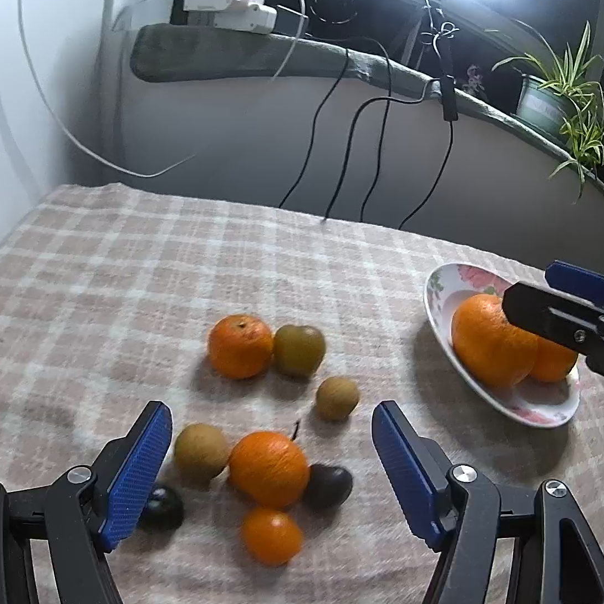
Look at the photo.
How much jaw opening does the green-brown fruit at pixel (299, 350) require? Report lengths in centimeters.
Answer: 3.2
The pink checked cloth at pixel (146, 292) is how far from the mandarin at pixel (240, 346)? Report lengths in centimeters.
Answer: 9.6
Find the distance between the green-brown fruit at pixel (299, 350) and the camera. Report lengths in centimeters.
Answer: 19.8
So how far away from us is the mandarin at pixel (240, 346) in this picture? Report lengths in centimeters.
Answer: 18.7
